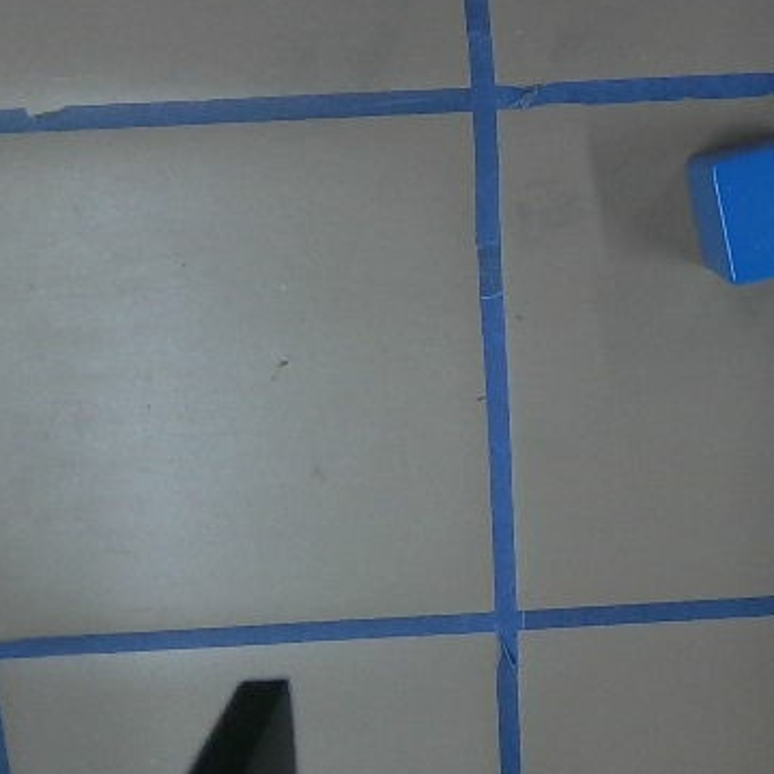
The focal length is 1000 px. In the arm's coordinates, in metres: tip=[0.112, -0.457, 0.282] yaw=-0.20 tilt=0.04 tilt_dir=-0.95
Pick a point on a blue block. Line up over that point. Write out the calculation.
Blue block: at (772, 216)
Spot straight below the gripper: (524, 375)
Offset right in the picture ~ 0.095 m
Offset up in the picture ~ 0.069 m
Picture right, in the arm's axes = (cos(yaw), sin(yaw)) = (cos(-0.20), sin(-0.20)) = (0.980, -0.199)
Picture up, in the arm's axes = (-sin(yaw), cos(yaw)) = (0.199, 0.980)
Move = offset right * picture right + offset up * picture up = 0.095 * (0.980, -0.199) + 0.069 * (0.199, 0.980) = (0.107, 0.049) m
Target = tip + move = (0.112, -0.457) + (0.107, 0.049) = (0.219, -0.408) m
Distance to move = sqrt(0.107**2 + 0.049**2) = 0.118 m
Lined up before moving (within 0.02 m)? 0.118 >= 0.02, so no
